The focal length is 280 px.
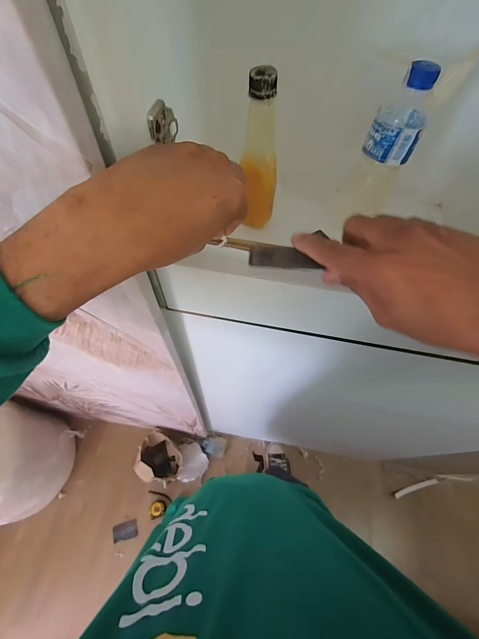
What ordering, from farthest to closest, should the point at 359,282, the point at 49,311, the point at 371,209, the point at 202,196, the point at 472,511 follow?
the point at 472,511 → the point at 371,209 → the point at 359,282 → the point at 202,196 → the point at 49,311

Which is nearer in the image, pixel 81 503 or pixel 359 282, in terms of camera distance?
pixel 359 282

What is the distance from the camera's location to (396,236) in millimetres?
201

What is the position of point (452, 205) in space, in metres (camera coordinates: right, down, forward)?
(0.359, -0.192, 0.465)

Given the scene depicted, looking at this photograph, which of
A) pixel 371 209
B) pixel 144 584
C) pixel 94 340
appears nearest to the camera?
pixel 144 584

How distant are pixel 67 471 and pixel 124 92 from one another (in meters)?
1.56

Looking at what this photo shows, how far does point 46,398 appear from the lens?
1.06 metres

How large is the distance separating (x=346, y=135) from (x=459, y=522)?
1668 millimetres

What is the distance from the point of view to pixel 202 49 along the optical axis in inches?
15.28

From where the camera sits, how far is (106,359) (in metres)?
0.53

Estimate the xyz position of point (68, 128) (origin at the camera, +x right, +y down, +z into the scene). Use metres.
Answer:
(-0.099, -0.110, 0.159)

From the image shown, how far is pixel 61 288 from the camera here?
0.16 metres

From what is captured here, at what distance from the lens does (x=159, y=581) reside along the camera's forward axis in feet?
0.80

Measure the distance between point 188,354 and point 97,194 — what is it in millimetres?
426

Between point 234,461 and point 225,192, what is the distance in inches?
55.82

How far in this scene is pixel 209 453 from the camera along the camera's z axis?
1366 millimetres

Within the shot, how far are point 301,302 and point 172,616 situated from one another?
331 mm

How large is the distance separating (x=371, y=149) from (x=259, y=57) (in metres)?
0.22

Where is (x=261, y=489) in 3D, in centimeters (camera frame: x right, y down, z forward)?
(3.3, 25.6, 41.5)

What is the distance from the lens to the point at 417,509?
4.270 feet

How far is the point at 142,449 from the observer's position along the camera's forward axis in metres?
1.22

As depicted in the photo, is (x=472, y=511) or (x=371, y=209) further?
(x=472, y=511)
